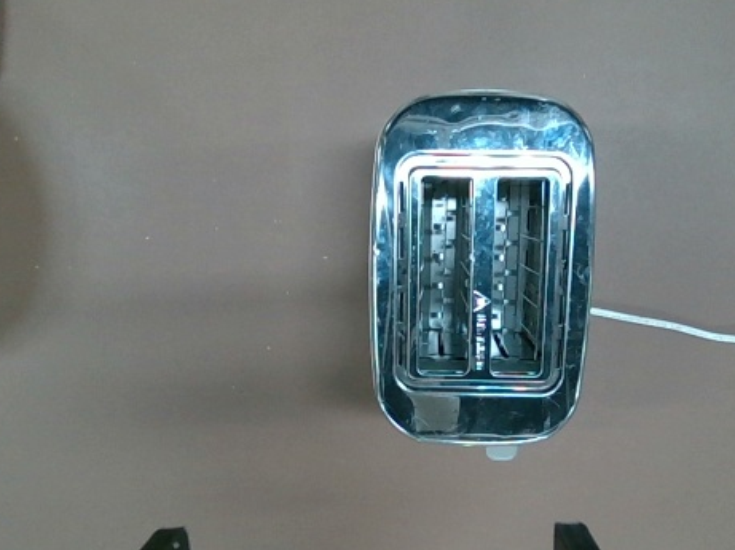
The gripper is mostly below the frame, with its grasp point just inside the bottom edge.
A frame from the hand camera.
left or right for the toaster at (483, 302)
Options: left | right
right
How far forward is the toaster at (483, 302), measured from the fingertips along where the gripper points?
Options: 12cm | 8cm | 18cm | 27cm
27cm
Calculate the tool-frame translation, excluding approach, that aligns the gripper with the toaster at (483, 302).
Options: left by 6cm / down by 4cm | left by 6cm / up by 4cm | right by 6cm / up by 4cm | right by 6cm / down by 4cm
right by 6cm / up by 4cm
